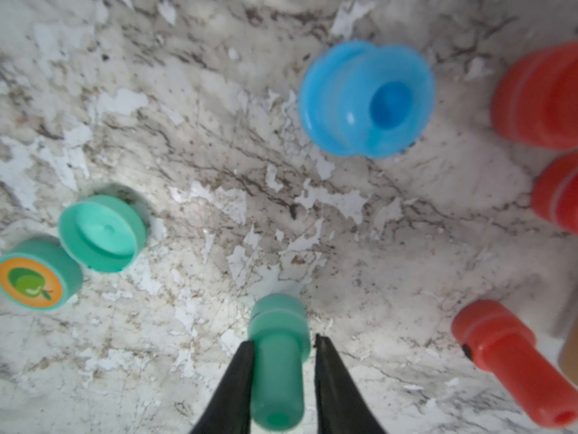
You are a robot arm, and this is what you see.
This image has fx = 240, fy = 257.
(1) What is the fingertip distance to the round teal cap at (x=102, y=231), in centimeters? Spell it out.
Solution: Eight centimetres
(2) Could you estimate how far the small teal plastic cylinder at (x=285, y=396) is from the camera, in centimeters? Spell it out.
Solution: Seven centimetres
